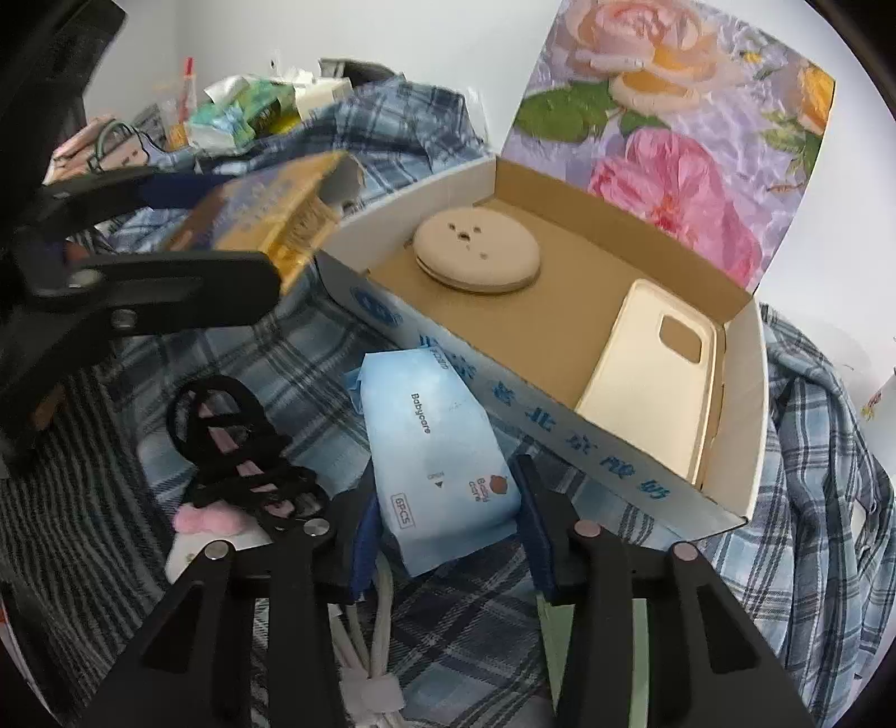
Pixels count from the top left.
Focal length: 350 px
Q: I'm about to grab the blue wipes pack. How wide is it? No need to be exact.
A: To grasp the blue wipes pack, the gripper must open about 4 cm.
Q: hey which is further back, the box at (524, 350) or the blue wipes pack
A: Of the box at (524, 350) and the blue wipes pack, the more remote from the camera is the box.
